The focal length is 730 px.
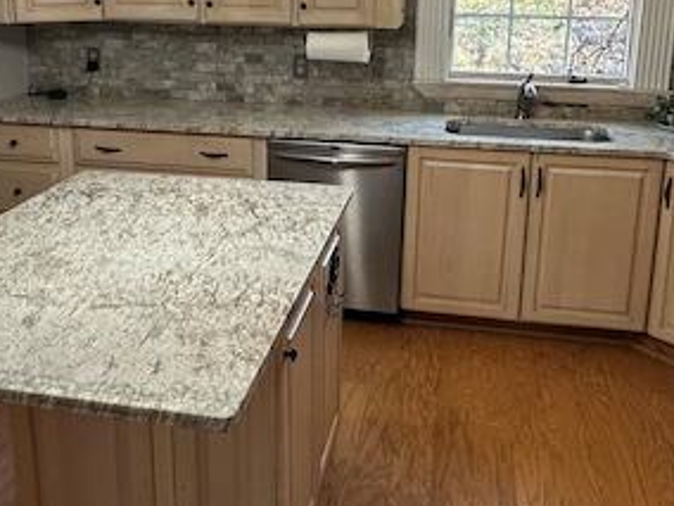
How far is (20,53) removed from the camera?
11.9 feet

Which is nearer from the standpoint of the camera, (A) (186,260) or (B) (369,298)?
(A) (186,260)

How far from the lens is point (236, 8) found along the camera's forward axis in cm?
316

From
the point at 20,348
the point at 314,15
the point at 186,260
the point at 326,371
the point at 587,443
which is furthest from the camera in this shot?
the point at 314,15

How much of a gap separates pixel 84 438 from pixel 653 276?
229cm

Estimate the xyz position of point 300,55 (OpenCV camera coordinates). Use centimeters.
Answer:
(-18, -97, 347)

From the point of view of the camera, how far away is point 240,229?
5.97 feet

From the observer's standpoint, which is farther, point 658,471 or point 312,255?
point 658,471

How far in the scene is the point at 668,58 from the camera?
322 cm

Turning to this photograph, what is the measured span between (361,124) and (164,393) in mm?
2201

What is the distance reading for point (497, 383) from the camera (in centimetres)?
290

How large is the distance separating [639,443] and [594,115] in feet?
4.84

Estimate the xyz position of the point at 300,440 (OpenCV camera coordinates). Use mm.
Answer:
(-90, 424, 1794)

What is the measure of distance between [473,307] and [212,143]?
132cm

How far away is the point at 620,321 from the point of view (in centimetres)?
310

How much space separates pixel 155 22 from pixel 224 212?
193cm

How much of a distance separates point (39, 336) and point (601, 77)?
113 inches

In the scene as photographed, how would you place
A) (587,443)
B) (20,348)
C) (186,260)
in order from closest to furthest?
(20,348) < (186,260) < (587,443)

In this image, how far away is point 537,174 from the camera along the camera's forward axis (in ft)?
9.58

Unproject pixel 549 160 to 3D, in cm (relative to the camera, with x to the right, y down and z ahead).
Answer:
(83, -38, 289)

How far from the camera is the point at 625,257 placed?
2996 mm

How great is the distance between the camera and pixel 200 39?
352 cm

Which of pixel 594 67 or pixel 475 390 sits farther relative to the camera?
pixel 594 67
